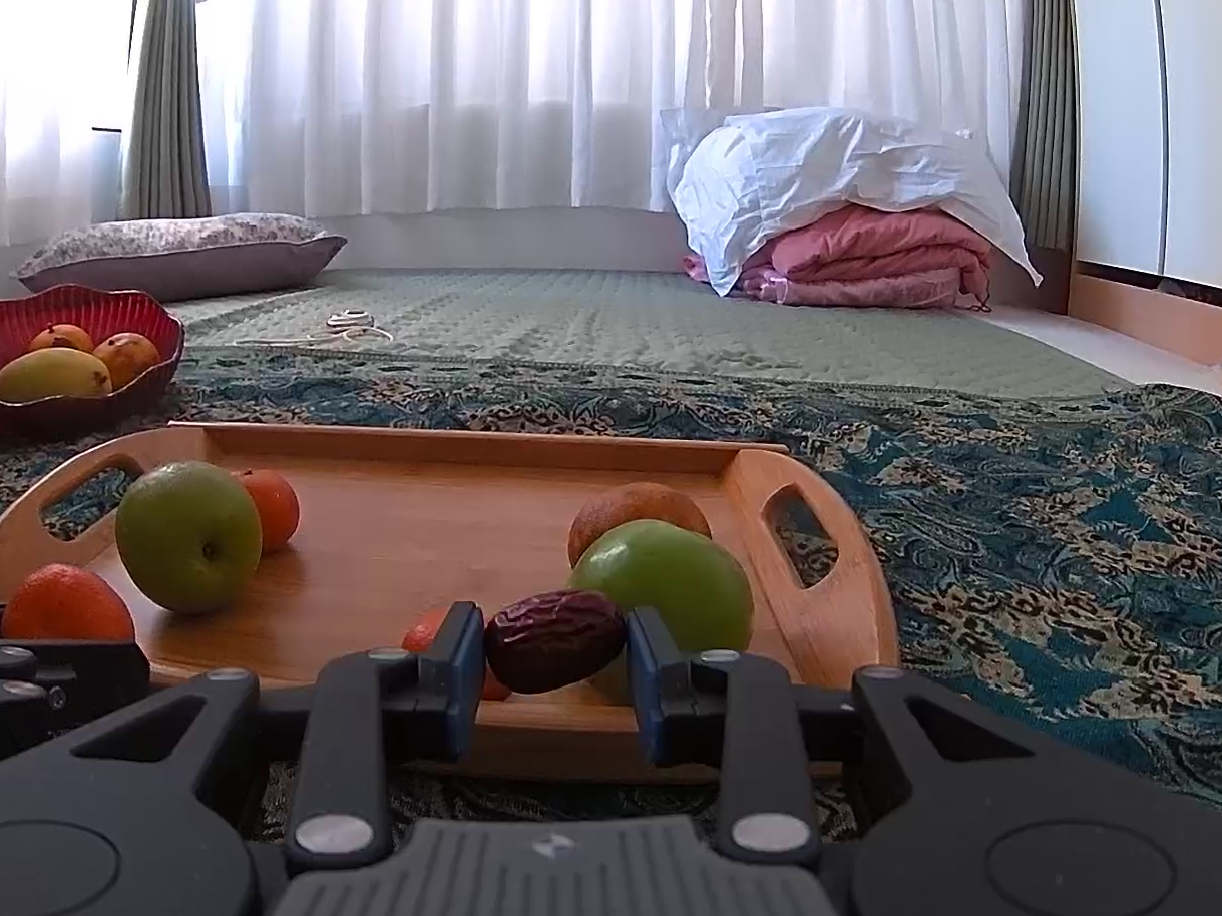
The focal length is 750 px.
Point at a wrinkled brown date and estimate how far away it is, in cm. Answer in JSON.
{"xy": [550, 639], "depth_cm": 13.3}
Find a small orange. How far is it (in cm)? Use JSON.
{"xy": [60, 603], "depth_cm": 15.2}
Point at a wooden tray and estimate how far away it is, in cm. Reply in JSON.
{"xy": [416, 521], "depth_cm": 35.1}
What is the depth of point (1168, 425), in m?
0.570
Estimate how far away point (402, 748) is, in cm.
9.4
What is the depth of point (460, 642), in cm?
11.4
